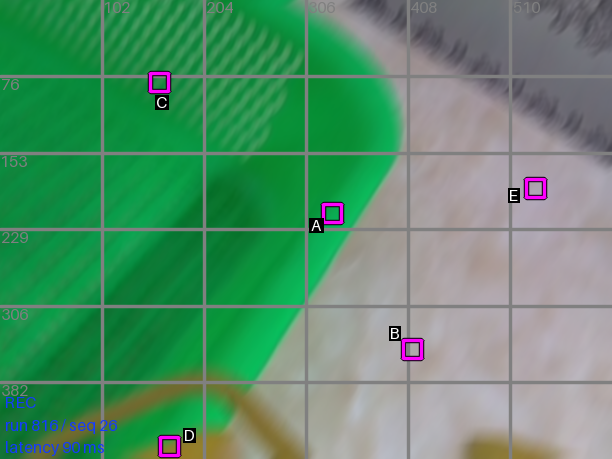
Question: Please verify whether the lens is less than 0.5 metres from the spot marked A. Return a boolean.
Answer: True

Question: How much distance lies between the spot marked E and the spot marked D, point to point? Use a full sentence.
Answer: Measured point to point, the spot marked E and the spot marked D are 0.428 metres apart.

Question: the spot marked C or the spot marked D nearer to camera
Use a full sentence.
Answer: In the depth comparison of the spot marked C and the spot marked D, the closer one is the spot marked D.

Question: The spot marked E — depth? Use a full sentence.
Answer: The spot marked E appears at a camera distance of 0.473 metres.

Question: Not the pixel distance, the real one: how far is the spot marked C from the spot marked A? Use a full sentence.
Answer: distance from the spot marked C to the spot marked A is roughly 0.159 metres

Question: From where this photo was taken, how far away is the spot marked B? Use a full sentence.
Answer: The spot marked B has a depth from the camera of 0.364 metres.

